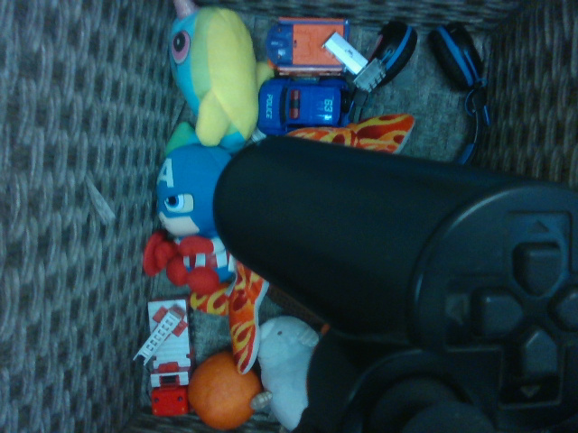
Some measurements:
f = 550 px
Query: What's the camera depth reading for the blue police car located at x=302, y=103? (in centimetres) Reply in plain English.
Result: The range from the camera to the blue police car located at x=302, y=103 is 55.7 cm.
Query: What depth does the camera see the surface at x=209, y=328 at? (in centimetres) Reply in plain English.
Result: In camera coordinates, the surface at x=209, y=328 has a depth of 62.6 cm.
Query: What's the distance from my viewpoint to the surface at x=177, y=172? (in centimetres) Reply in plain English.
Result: Relative to the camera, the surface at x=177, y=172 sits at a depth of 53.5 cm.
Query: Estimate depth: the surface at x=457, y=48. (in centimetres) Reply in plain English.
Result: The camera is separated from the surface at x=457, y=48 by 56.6 cm.
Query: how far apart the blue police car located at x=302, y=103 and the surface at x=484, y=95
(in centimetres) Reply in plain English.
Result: A straight line from the blue police car located at x=302, y=103 to the surface at x=484, y=95 would be 19.0 cm long.
